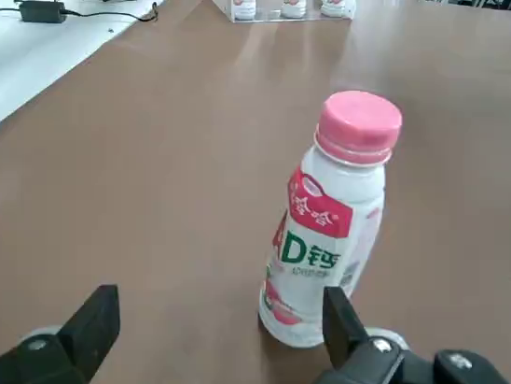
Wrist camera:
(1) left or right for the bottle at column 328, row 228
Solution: right
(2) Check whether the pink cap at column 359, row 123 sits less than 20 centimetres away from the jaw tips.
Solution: Yes.
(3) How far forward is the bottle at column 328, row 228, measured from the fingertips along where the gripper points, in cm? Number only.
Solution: 5.0
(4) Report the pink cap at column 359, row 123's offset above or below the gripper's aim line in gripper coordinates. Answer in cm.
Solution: 7.2 up
